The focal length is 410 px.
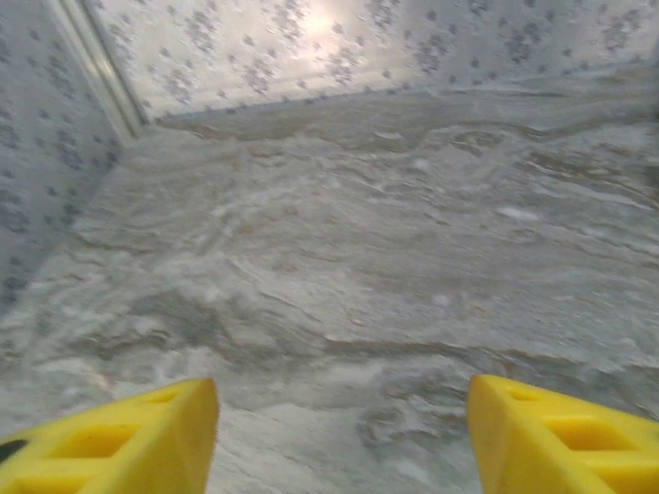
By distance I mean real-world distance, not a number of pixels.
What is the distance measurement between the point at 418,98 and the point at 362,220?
0.776 ft

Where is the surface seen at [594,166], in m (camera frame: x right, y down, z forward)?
(0.240, -0.075, 0.368)

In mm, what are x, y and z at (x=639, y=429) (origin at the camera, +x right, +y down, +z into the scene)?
(50, 30, 65)

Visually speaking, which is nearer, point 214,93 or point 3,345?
point 3,345

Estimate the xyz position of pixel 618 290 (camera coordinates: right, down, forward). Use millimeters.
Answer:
(193, 29, 272)

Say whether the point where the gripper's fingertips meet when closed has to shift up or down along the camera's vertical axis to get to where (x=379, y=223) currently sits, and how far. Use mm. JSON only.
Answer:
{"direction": "up", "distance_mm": 56}

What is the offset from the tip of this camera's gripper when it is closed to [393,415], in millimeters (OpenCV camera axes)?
(33, 63, 142)

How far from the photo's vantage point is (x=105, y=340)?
304 millimetres

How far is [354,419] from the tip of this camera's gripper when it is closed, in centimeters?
15.8

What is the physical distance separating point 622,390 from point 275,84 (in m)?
0.51

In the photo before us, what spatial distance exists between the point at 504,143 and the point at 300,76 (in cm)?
28.7

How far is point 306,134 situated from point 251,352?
29.2cm

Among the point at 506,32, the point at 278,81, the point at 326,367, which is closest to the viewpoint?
the point at 326,367

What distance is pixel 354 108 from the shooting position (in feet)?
1.69

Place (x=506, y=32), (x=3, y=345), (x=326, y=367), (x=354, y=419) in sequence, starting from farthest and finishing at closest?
(x=506, y=32) > (x=3, y=345) > (x=326, y=367) > (x=354, y=419)

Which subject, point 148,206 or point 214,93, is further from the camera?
point 214,93

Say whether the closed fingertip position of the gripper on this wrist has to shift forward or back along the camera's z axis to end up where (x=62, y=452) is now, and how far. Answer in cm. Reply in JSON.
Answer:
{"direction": "back", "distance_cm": 3.0}

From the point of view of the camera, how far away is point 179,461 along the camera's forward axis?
0.242 feet

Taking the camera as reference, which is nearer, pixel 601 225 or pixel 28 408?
pixel 28 408

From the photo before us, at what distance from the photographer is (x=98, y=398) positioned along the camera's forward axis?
0.883 ft

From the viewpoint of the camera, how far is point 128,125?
1.890 ft

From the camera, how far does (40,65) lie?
1.475 ft

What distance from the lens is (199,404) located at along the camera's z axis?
0.08 meters

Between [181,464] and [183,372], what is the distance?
21.8cm

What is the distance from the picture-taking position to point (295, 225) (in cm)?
36.8

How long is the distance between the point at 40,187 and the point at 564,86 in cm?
61.1

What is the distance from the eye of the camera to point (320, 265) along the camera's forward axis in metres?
0.33
